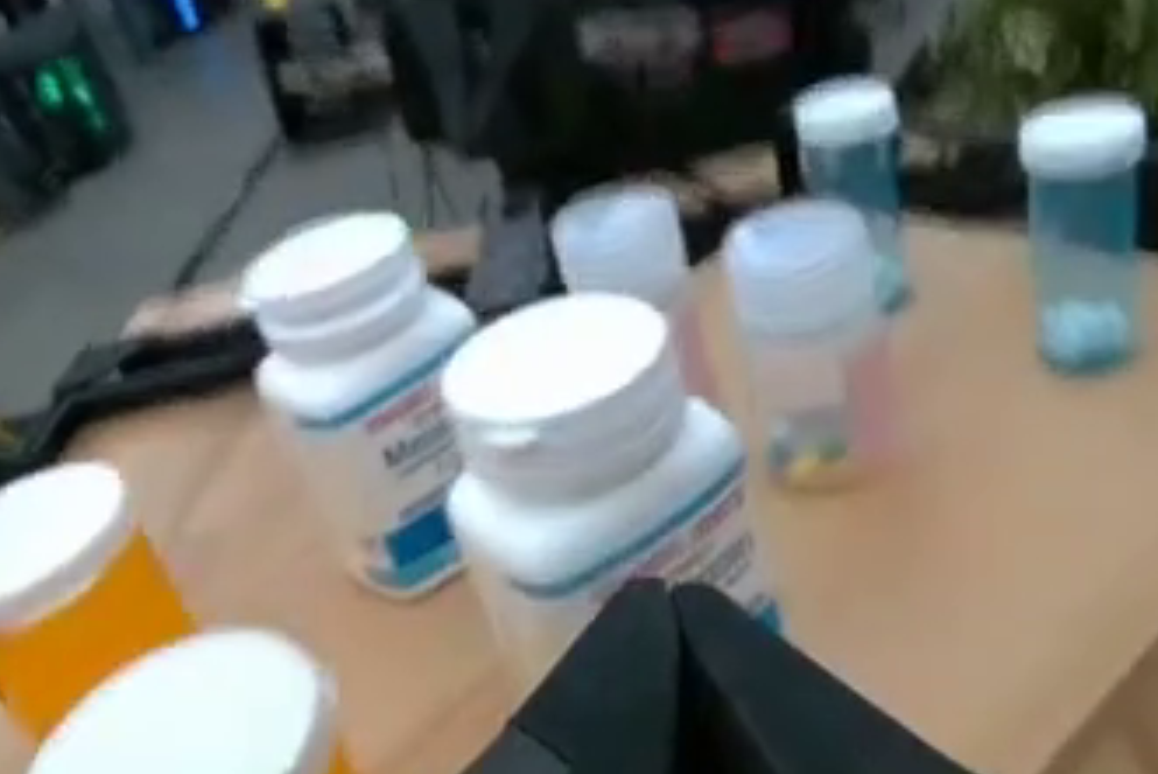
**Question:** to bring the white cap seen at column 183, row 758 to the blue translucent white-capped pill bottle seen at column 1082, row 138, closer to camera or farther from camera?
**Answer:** Farther.

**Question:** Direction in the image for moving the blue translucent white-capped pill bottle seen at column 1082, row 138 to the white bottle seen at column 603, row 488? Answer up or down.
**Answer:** Down.

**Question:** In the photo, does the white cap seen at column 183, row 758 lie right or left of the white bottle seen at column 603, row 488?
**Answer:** Left.

